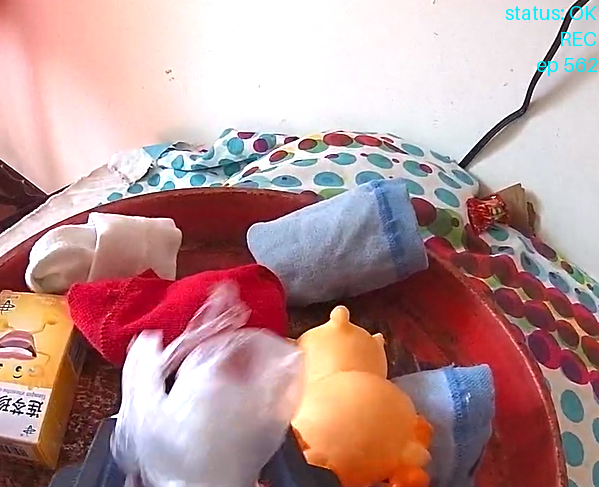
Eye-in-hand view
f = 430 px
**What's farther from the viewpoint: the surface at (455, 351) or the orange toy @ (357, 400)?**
the surface at (455, 351)

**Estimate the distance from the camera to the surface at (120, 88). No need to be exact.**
696 mm

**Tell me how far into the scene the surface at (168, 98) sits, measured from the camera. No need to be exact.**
640 mm

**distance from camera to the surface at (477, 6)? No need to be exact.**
335 mm

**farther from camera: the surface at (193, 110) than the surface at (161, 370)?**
yes

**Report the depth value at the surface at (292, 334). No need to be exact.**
240 mm

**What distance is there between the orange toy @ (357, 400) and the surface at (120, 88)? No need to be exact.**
727 mm

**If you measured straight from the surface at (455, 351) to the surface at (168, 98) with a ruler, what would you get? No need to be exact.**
573 mm

